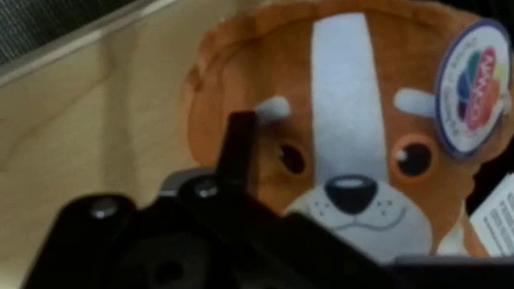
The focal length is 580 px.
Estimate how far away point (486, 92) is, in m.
0.16
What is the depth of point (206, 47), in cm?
16.5
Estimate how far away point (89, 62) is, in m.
0.19
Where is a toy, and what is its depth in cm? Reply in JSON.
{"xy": [324, 62], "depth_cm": 15.4}
